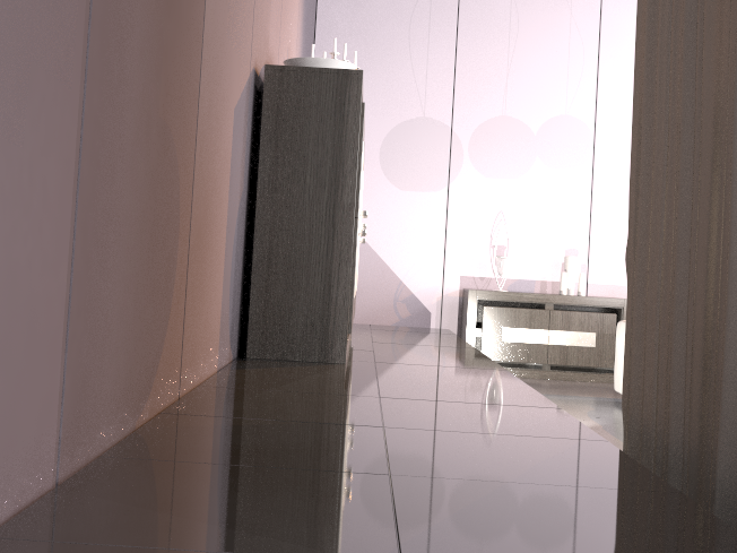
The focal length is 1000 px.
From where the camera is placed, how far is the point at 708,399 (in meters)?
2.08

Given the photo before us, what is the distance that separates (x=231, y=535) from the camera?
129 cm

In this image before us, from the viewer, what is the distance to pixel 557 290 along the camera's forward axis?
6998 millimetres

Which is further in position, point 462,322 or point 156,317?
point 462,322

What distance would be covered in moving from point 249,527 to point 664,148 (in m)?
1.57

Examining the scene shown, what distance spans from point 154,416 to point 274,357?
1.43 meters

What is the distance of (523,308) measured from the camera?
6.62 meters

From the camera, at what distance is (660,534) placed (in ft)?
4.71

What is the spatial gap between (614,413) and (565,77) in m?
2.82

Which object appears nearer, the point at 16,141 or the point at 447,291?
the point at 16,141

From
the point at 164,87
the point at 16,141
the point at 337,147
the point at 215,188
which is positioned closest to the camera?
the point at 16,141

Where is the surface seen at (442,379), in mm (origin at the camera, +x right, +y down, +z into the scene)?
(244, 338, 3329)

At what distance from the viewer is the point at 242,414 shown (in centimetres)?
229

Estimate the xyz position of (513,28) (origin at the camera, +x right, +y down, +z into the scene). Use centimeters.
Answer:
(102, -174, 698)

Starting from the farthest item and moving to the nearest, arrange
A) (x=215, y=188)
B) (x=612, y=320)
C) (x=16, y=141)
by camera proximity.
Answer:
1. (x=612, y=320)
2. (x=215, y=188)
3. (x=16, y=141)

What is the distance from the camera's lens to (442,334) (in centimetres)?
581

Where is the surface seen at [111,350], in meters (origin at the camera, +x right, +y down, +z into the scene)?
(-0.46, 0.13, 1.79)

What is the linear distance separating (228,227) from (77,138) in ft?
5.70

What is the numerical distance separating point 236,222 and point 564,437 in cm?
155

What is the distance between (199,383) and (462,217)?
172 inches

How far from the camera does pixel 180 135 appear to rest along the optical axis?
2.29 meters

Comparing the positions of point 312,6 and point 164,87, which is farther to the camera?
point 312,6

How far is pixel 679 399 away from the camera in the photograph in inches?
88.7
